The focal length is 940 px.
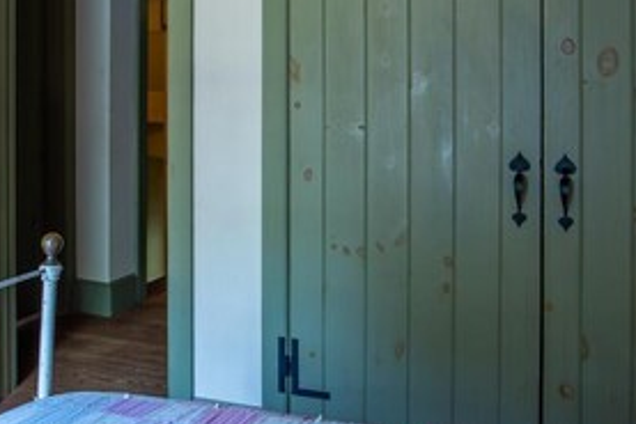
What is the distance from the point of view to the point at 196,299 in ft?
10.1

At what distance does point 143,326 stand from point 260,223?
1.81 metres

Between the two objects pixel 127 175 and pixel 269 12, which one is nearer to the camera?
pixel 269 12

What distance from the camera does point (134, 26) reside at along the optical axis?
188 inches

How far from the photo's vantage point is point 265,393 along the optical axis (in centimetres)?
299

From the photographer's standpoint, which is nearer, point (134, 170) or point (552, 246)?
point (552, 246)

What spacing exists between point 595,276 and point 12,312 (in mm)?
2130

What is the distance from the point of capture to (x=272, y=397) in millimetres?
2974

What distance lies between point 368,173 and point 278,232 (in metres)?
0.35

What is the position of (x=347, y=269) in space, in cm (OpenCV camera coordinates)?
(9, 17, 288)

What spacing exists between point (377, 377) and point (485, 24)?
1090 millimetres

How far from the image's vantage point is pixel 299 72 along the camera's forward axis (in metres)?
2.87

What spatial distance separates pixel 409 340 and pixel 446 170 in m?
0.52

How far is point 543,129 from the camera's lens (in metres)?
2.65

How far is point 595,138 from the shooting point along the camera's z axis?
2613mm

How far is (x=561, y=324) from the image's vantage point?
2685mm

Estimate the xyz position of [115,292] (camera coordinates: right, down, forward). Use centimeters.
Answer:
(-104, 41, 475)

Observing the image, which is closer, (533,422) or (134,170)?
(533,422)

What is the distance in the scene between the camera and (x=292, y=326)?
2.94 meters

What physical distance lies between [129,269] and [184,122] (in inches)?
79.4

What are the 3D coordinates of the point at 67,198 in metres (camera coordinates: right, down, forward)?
(-1.26, -0.07, 4.64)
